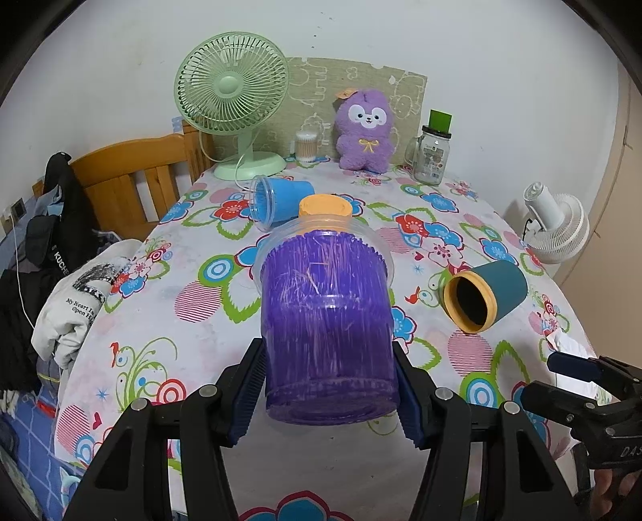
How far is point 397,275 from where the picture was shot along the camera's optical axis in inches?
11.21

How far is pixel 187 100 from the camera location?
31.1 cm

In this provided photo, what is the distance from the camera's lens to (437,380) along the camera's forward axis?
190mm

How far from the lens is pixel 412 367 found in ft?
0.297

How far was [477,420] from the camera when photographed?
0.200ft

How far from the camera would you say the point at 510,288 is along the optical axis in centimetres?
20.7

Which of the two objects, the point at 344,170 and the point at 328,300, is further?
the point at 344,170

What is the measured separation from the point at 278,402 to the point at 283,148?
2.147 ft

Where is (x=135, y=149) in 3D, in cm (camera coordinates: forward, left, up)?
(48.3, 54.5, 37.7)

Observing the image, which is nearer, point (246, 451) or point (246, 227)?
point (246, 451)

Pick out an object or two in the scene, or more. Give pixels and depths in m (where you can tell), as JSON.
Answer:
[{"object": "glass jar", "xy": [433, 148]}, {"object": "cotton-swab pot", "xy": [307, 146], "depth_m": 0.550}, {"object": "purple plastic cup", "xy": [327, 328], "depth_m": 0.084}, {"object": "blue cup", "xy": [279, 202], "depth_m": 0.307}, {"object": "purple plush toy", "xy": [365, 128], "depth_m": 0.478}, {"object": "green fan", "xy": [232, 96], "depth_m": 0.319}]

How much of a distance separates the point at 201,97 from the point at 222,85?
0.153ft

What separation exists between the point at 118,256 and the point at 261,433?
562 mm

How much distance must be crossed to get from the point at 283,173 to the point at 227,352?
434 millimetres

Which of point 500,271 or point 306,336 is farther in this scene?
point 500,271

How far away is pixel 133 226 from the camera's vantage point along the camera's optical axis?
0.668 meters

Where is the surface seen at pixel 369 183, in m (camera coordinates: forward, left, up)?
(0.488, -0.099, 0.203)

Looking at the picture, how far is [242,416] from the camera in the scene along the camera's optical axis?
7.3cm
